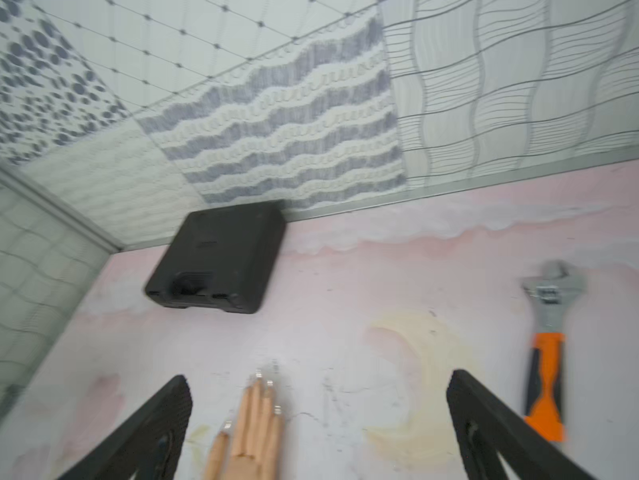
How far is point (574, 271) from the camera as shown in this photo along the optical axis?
0.304m

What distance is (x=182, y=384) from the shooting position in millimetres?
92

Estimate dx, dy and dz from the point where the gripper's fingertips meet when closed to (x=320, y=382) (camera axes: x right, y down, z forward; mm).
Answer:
(1, 120, 251)

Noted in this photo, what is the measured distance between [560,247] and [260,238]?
413 millimetres

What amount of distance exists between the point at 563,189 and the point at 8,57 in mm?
853

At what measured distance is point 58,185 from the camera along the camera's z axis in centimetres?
61.0

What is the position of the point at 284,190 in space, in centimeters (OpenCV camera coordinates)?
(-7.0, -9.2, 52.8)

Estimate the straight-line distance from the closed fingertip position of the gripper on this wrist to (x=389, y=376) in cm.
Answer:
26.2

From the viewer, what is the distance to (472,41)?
318 mm

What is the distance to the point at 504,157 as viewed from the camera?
0.422 meters

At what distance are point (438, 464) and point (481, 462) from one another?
24.1 cm

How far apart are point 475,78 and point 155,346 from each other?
640 millimetres

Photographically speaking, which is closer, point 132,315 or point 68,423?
point 68,423

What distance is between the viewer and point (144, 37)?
0.360m

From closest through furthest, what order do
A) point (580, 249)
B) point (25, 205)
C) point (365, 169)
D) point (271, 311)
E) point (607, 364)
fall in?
point (607, 364) < point (580, 249) < point (271, 311) < point (365, 169) < point (25, 205)

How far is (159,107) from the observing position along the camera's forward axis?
1.418 ft

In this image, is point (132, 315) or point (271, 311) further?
point (132, 315)

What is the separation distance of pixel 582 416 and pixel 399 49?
40.3 cm

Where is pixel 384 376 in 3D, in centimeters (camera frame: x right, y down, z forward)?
(7.7, 15.2, 32.5)

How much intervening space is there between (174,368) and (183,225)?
0.258 m

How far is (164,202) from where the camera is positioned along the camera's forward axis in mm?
600

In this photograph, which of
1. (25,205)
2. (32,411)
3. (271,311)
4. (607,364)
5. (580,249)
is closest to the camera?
(607,364)

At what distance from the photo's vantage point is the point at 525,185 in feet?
1.308

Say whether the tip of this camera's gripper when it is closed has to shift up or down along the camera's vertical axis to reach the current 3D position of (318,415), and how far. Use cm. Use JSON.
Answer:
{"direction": "down", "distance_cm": 14.8}

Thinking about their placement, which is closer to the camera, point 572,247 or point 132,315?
point 572,247

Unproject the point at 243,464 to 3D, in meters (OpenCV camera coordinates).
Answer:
(-0.085, 0.233, 0.302)

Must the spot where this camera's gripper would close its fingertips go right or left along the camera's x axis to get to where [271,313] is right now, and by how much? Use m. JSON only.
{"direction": "left", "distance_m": 0.077}
